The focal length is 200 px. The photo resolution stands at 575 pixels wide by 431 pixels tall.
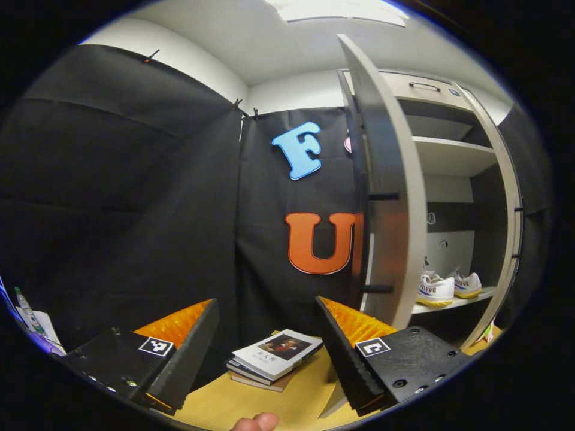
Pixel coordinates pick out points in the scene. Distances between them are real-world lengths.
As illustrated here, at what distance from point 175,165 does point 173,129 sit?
171 mm

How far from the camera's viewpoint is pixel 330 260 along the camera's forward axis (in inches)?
31.15

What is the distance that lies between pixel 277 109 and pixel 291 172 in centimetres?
91.6

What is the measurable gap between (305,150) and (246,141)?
0.323 meters

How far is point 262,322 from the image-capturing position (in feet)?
2.722

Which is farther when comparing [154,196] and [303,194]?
[303,194]

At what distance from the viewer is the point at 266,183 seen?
0.914 m

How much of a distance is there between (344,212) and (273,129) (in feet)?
2.097

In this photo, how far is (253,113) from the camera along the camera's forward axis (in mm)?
1011

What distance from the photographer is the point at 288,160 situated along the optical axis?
3.053 ft

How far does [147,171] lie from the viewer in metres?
0.506

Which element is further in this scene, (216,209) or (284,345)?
(216,209)

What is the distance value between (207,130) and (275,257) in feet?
2.408

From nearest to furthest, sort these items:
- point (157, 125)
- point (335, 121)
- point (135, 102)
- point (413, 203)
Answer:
point (413, 203) < point (135, 102) < point (157, 125) < point (335, 121)

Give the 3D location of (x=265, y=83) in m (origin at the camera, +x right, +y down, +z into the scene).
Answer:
(-0.183, -1.500, 1.473)

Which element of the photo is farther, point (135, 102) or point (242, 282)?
point (242, 282)

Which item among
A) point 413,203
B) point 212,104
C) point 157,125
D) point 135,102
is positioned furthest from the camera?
point 212,104

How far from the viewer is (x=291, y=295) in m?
0.807

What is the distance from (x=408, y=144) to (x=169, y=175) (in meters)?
0.708

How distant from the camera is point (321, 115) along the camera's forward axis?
907 millimetres

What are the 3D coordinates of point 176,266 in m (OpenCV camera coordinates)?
(-0.401, 0.214, 0.593)

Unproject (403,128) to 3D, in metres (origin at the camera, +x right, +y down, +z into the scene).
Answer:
(0.098, -0.082, 0.122)

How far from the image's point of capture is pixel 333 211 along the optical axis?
0.839 meters
